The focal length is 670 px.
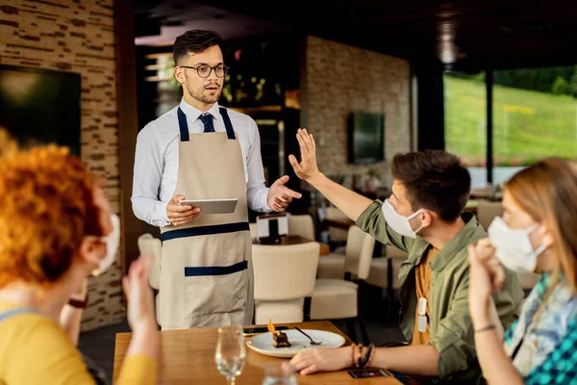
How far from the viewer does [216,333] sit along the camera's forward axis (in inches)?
89.7

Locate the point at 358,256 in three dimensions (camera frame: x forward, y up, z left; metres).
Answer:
(5.35, -0.51, -0.55)

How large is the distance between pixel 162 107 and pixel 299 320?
21.3ft

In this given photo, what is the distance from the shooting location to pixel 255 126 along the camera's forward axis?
3.07 metres

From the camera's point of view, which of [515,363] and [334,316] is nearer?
[515,363]

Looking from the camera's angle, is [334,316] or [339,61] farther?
[339,61]

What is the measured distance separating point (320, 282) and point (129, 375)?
13.0ft

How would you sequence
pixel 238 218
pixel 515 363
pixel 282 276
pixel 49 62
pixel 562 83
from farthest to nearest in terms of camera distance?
pixel 562 83, pixel 49 62, pixel 282 276, pixel 238 218, pixel 515 363

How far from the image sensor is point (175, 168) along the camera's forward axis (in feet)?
9.39

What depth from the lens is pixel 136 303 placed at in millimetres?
1299

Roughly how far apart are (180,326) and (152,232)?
17.0 ft

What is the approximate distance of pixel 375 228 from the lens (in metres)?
2.55

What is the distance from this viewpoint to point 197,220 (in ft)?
9.19

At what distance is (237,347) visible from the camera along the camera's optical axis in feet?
5.26

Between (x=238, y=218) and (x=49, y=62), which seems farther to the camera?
(x=49, y=62)

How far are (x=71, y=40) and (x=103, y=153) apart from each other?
0.99 metres

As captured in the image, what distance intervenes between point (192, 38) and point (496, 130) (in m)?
11.3

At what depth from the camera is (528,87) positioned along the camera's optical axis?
43.7 ft

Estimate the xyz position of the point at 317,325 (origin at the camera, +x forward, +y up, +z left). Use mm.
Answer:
(2326, -461, -101)

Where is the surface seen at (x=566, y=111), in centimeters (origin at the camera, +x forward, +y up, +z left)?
(1313, 159, -544)

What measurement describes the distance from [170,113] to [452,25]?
23.1ft

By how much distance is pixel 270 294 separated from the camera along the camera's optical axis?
4215 mm

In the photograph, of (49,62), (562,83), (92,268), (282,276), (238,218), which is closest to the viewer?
(92,268)
